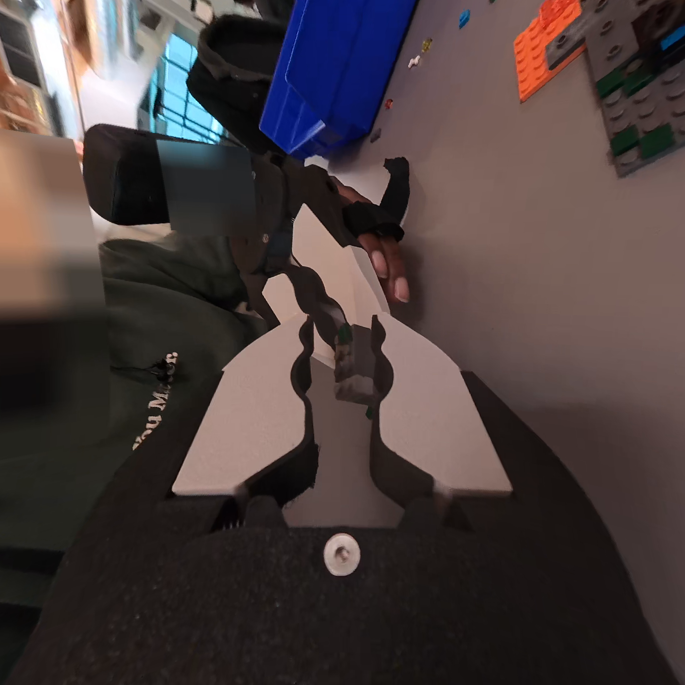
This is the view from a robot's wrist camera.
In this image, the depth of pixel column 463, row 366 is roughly 17 cm.
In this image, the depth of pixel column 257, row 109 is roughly 113 cm.
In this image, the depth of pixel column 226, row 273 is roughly 46 cm.
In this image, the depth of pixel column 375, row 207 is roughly 18 cm.
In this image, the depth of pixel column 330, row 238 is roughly 16 cm.
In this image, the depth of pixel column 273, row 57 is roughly 125 cm.
